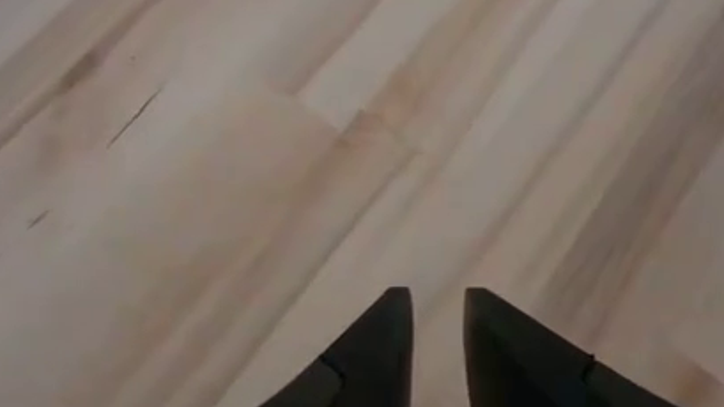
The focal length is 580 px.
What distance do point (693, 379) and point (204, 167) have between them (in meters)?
0.19

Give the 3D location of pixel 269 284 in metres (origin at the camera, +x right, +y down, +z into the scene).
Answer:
(-0.031, 0.028, 0.199)

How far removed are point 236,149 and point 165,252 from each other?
44mm

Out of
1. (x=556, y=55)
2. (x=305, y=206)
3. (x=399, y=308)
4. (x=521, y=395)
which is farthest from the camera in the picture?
(x=556, y=55)

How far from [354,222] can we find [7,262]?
117mm

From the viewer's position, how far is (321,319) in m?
0.20

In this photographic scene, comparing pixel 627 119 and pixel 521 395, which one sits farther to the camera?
pixel 627 119

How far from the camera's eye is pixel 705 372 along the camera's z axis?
0.19 meters

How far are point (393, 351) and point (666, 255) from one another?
0.17 m

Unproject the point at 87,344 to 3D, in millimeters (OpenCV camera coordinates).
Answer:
(-89, 46, 189)

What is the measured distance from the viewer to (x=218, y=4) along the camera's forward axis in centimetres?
23.4

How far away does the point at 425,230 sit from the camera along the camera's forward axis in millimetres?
207

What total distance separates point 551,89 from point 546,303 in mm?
87

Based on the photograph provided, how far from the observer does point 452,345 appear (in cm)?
19.4

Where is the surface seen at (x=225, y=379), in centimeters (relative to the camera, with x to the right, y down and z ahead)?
(-4.4, 5.8, 18.8)

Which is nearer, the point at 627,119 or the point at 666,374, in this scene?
the point at 666,374

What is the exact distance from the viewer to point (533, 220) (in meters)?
0.21

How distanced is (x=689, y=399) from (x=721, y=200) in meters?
0.08

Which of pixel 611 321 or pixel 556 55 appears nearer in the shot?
pixel 611 321

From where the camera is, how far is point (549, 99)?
0.744ft

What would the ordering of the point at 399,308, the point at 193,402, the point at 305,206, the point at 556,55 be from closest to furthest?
the point at 399,308
the point at 193,402
the point at 305,206
the point at 556,55

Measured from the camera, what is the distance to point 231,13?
0.765 feet

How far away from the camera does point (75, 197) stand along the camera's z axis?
0.20m
